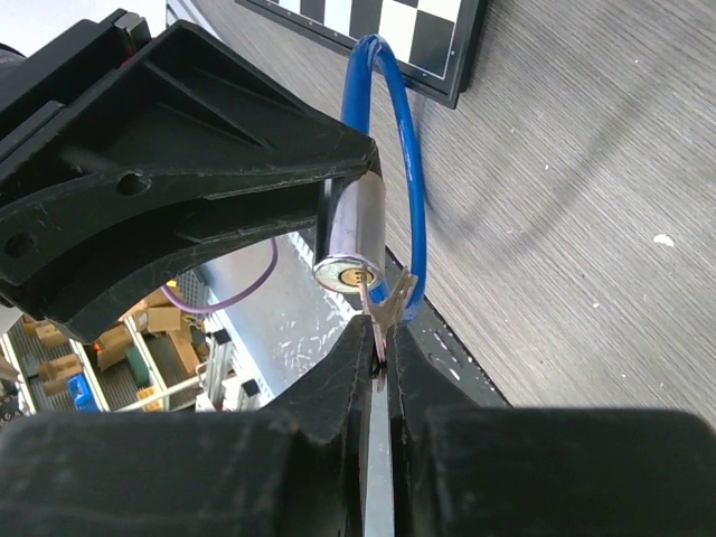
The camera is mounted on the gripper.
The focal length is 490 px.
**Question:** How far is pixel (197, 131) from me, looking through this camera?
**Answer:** 0.167 metres

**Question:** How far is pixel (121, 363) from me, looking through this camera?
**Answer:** 3.967 metres

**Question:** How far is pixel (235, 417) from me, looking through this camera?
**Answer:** 0.035 metres

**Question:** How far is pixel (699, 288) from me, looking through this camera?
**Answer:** 0.251 metres

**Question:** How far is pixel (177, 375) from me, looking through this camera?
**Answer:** 3.798 metres

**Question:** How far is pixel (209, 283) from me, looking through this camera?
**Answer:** 0.931 metres

